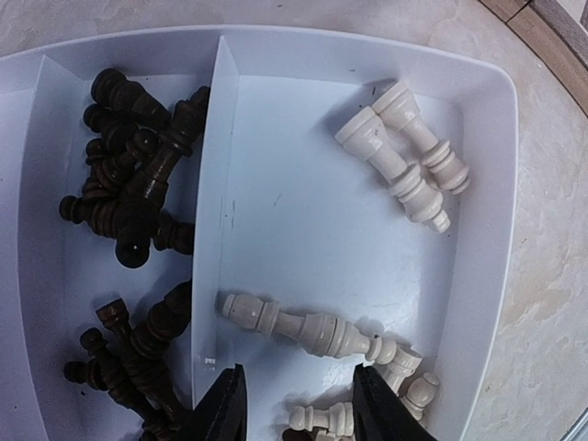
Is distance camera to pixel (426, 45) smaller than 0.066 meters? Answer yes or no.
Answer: no
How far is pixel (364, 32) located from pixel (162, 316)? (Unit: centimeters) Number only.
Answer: 14.6
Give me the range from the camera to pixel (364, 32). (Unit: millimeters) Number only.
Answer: 126
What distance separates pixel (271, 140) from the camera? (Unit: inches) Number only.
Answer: 4.9
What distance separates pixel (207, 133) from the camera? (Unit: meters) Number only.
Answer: 0.095
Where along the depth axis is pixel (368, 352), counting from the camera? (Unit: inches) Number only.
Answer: 4.7
